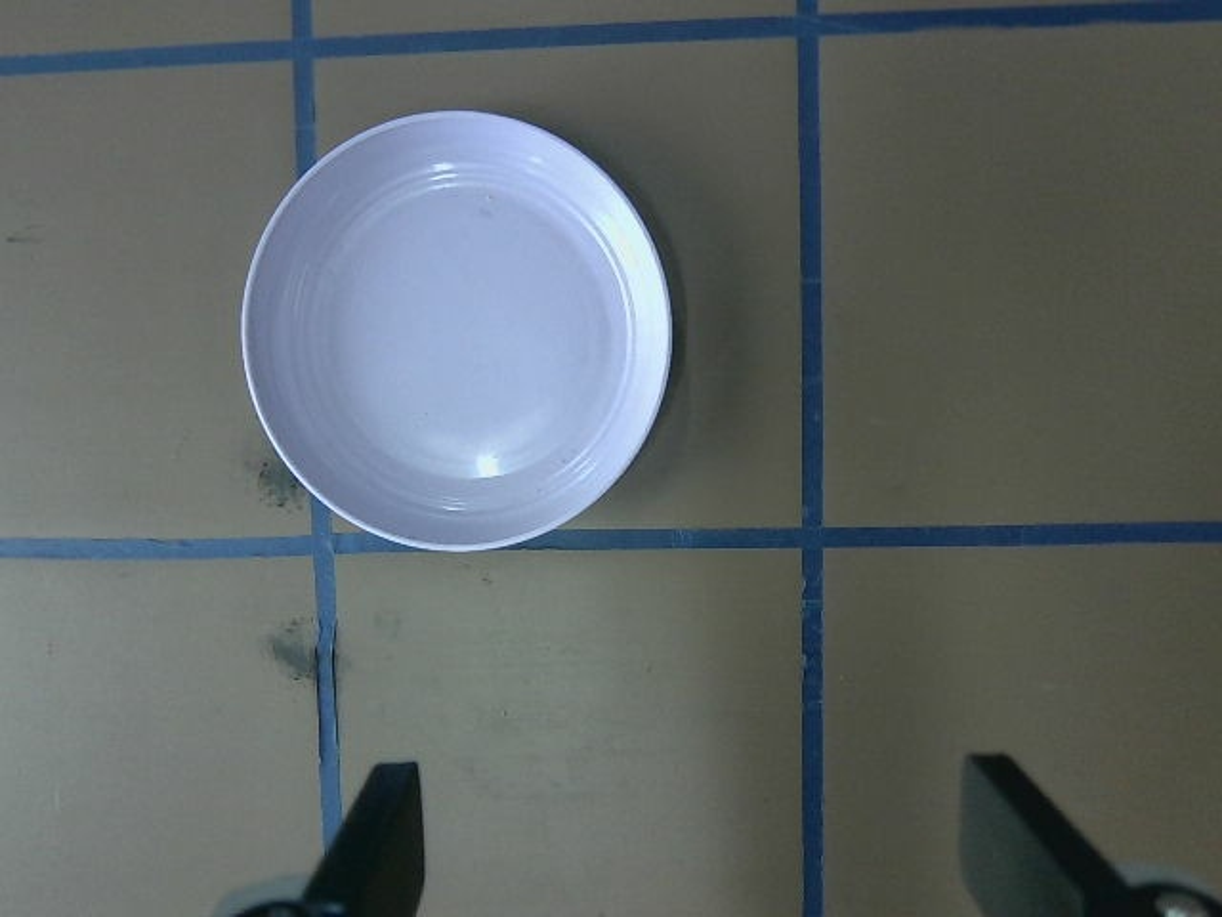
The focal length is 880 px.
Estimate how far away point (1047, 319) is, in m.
0.41
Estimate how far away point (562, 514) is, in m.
0.41
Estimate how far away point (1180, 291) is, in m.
0.40
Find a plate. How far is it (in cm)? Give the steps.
Pixel: (455, 306)
Edge pixels: (455, 111), (455, 549)
Span in the image = 549 - 111 = 438 px
True span ~ 19.7 cm
Depth = focal length * true span / span in the image = 880 * 19.7 / 438 = 39.6 cm
